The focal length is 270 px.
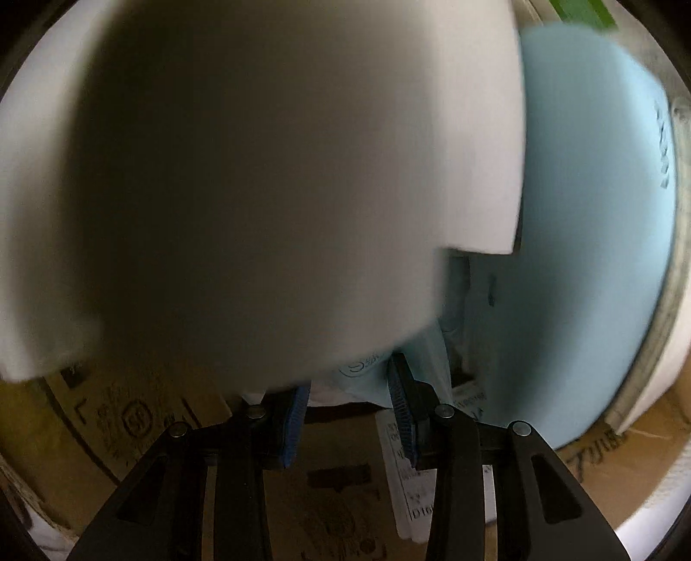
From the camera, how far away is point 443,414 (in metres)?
0.071

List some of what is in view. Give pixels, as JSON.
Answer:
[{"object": "white roll", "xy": [259, 173]}, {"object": "light blue face mask", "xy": [362, 376]}, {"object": "blue case", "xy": [591, 259]}]

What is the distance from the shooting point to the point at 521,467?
46mm

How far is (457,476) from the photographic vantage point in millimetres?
47

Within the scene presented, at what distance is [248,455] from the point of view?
2.20 inches

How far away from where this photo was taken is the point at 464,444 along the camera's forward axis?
5.6cm

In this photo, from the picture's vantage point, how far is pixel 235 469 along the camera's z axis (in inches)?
2.00

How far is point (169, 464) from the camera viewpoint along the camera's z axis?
0.047 metres

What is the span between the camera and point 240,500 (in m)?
0.043
